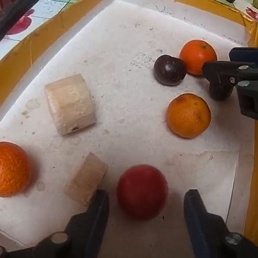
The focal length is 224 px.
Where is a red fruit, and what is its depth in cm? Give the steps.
Position in the image: (142, 196)
Edges: (142, 164), (142, 221)
Apparent span = 221 − 164 = 57 px
Physical span ≈ 3.1 cm
Depth = focal length × physical span ÷ apparent span = 224 × 3.1 ÷ 57 = 12.2 cm
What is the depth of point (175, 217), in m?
0.134
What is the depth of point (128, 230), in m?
0.125
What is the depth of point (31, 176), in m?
0.129
